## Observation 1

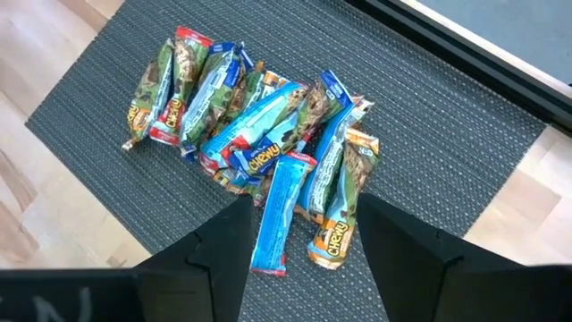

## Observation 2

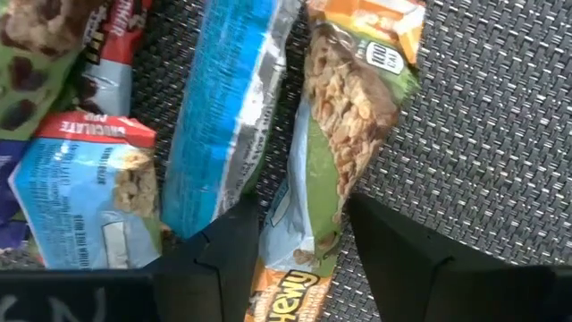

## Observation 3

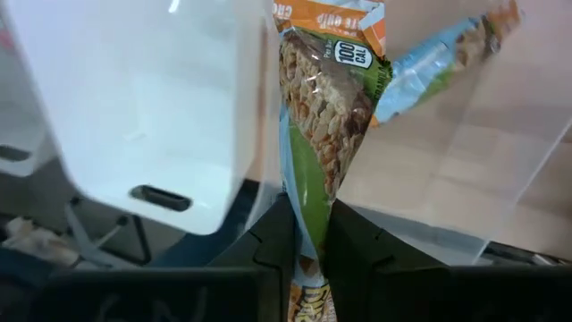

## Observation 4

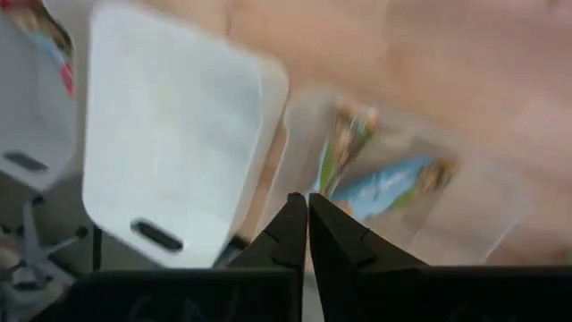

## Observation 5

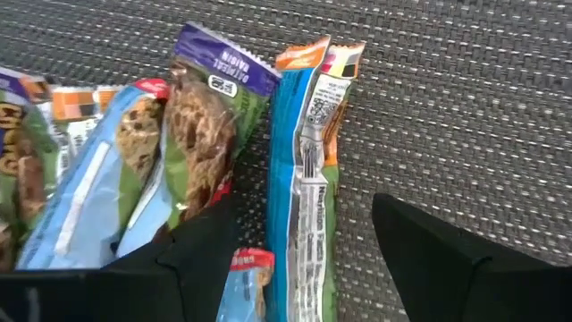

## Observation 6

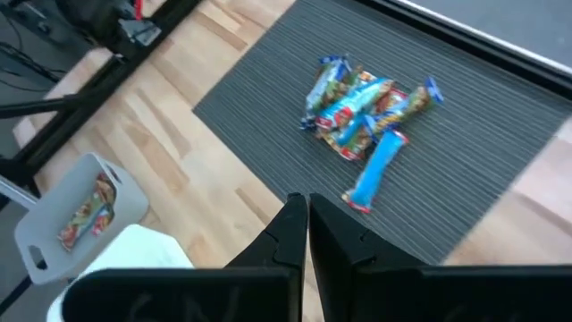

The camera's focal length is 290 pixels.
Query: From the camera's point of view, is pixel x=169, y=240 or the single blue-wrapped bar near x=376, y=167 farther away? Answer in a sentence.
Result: Ranking the single blue-wrapped bar near x=376, y=167 and pixel x=169, y=240 by depth, the farther comes out as pixel x=169, y=240.
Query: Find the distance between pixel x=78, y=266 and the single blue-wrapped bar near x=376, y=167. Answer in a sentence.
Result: As the crow flies, pixel x=78, y=266 to the single blue-wrapped bar near x=376, y=167 is 19.3 inches.
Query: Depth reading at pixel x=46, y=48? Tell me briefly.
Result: Looking through the camera, pixel x=46, y=48 is about 89.9 inches away.
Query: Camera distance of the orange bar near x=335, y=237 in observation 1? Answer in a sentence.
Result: As far as I can tell, the orange bar near x=335, y=237 in observation 1 is 10.9 inches from the camera.
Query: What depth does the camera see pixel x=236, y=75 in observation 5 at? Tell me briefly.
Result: The depth of pixel x=236, y=75 in observation 5 is 4.4 inches.
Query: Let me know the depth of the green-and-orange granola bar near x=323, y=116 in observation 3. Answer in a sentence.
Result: The green-and-orange granola bar near x=323, y=116 in observation 3 has a depth from the camera of 3.3 inches.
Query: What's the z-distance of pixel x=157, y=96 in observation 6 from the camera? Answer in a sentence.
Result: The z-distance from the camera to pixel x=157, y=96 in observation 6 is 24.4 inches.
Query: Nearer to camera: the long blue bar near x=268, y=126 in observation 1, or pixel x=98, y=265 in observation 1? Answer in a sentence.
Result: Of the long blue bar near x=268, y=126 in observation 1 and pixel x=98, y=265 in observation 1, the lower depth value goes to the long blue bar near x=268, y=126 in observation 1.
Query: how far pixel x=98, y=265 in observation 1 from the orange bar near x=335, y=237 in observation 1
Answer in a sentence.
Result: The estimated distance from the orange bar near x=335, y=237 in observation 1 to pixel x=98, y=265 in observation 1 is 10.7 inches.
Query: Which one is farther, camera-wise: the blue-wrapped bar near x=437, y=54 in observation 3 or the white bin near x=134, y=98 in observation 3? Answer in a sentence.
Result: Measured from the camera, the farther of the blue-wrapped bar near x=437, y=54 in observation 3 and the white bin near x=134, y=98 in observation 3 is the white bin.
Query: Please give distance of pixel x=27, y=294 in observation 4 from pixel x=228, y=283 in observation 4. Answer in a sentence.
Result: The 3D distance between pixel x=27, y=294 in observation 4 and pixel x=228, y=283 in observation 4 comes to 112.8 inches.
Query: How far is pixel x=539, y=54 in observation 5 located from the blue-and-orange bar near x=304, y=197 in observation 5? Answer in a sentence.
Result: Between pixel x=539, y=54 in observation 5 and the blue-and-orange bar near x=304, y=197 in observation 5, the distance is 4.5 inches.
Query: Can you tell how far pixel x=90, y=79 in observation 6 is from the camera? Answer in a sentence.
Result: Relative to the camera, pixel x=90, y=79 in observation 6 sits at a depth of 26.6 inches.
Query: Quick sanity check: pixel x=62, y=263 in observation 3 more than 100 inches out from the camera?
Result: no
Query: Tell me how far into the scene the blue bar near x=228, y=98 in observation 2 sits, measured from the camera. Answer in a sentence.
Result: The estimated depth of the blue bar near x=228, y=98 in observation 2 from the camera is 3.3 inches.
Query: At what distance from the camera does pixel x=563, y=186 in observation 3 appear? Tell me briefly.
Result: The depth of pixel x=563, y=186 in observation 3 is 8.1 inches.
